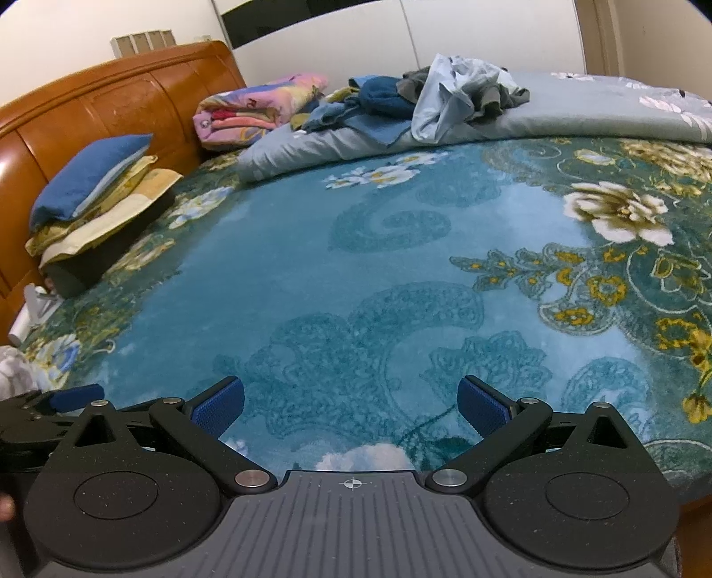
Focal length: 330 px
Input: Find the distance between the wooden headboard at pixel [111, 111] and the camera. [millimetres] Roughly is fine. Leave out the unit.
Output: 768
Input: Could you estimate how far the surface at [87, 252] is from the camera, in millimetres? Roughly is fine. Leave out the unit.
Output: 568
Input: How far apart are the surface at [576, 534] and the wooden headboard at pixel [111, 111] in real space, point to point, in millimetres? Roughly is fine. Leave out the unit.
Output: 1328
